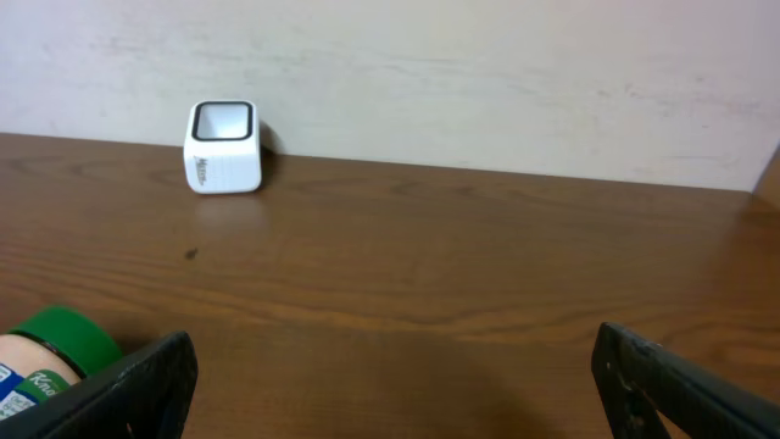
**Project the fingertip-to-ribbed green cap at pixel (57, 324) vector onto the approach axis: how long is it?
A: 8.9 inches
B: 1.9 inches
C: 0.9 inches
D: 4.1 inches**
D: 4.1 inches

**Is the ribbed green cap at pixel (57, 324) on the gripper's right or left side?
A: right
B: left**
B: left

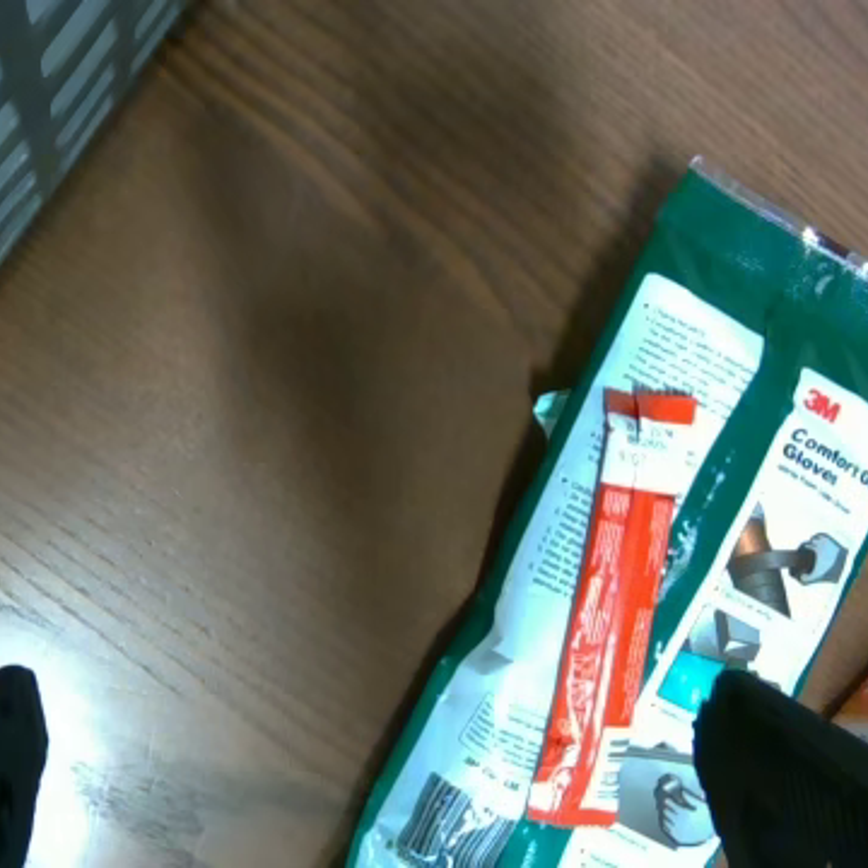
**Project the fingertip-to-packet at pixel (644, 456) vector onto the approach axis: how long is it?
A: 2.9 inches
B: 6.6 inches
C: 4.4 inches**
B: 6.6 inches

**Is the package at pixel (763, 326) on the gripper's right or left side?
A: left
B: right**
B: right

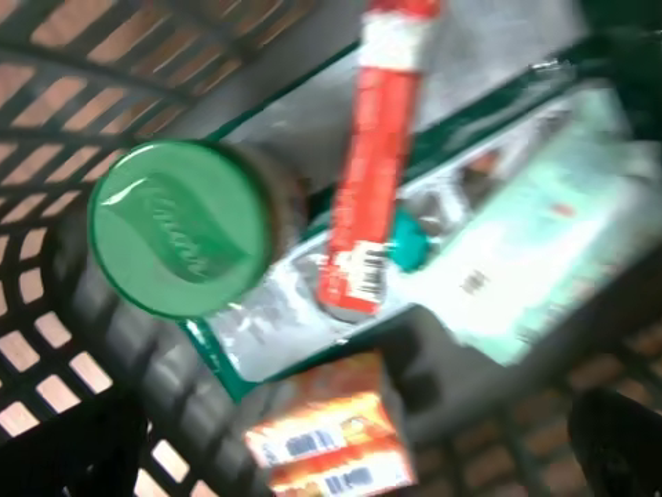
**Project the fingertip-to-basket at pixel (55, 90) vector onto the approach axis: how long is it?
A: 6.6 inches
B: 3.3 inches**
B: 3.3 inches

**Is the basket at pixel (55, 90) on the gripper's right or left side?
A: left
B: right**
A: left

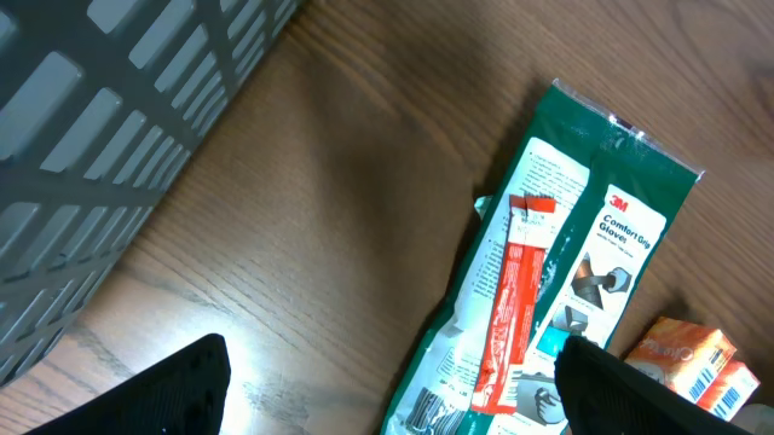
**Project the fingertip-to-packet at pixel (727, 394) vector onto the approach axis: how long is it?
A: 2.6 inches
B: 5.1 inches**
B: 5.1 inches

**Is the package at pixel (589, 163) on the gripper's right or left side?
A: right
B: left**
A: right

